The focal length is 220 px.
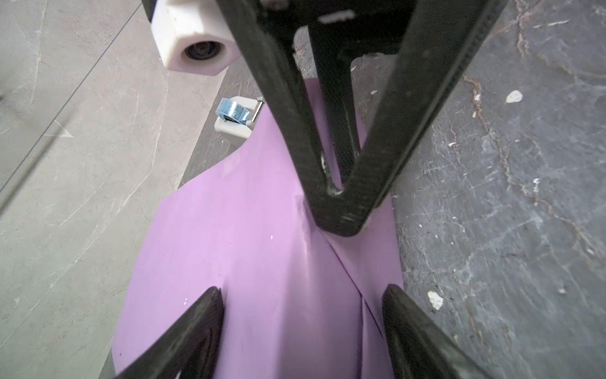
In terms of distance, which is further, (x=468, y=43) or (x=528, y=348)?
(x=528, y=348)

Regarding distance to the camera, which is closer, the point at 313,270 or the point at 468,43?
the point at 468,43

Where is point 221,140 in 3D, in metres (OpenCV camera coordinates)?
(-0.159, -0.090, 0.417)

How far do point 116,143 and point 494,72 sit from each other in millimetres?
599

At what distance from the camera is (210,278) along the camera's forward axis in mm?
108

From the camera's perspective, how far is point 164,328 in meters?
0.12

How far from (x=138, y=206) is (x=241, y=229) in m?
0.48

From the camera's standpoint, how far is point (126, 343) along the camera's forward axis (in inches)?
5.72

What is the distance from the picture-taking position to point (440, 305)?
0.11 metres

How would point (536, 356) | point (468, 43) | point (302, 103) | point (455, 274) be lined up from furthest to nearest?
point (455, 274)
point (536, 356)
point (302, 103)
point (468, 43)

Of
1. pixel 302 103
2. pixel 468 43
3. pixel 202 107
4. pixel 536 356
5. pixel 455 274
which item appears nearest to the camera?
pixel 468 43

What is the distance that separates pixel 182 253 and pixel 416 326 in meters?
0.14

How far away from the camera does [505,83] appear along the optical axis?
0.404 feet

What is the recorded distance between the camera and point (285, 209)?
0.08m

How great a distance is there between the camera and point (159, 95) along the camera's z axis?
1.689ft

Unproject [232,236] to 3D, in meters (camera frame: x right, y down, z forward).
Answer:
(-0.035, 0.021, 0.109)

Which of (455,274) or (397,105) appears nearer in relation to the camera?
(397,105)

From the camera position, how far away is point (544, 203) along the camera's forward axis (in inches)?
3.80

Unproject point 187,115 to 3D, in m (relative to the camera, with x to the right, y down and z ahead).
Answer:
(-0.303, -0.183, 0.558)

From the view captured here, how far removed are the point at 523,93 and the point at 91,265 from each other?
2.008 ft

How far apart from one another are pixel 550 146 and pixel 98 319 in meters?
0.62

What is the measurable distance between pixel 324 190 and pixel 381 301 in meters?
0.05

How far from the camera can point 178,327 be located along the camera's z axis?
72mm
